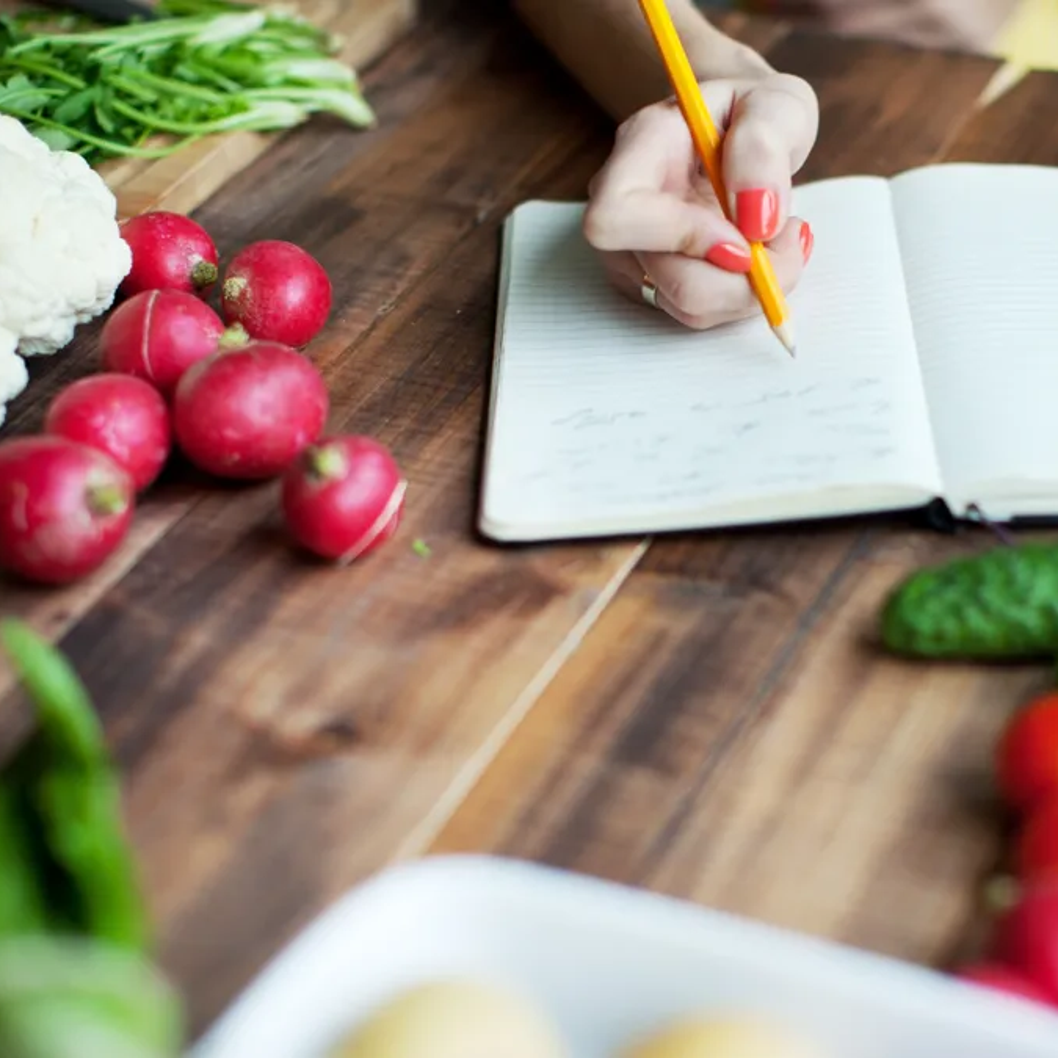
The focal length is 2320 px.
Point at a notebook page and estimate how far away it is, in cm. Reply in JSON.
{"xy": [701, 392], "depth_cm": 73.9}
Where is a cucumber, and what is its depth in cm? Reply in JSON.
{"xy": [1057, 593], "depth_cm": 63.9}
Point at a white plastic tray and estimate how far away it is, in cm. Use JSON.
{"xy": [619, 971], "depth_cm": 53.7}
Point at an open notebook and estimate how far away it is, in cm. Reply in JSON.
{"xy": [939, 367], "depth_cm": 74.0}
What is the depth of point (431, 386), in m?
0.766
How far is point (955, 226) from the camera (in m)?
0.812
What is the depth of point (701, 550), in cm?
69.4
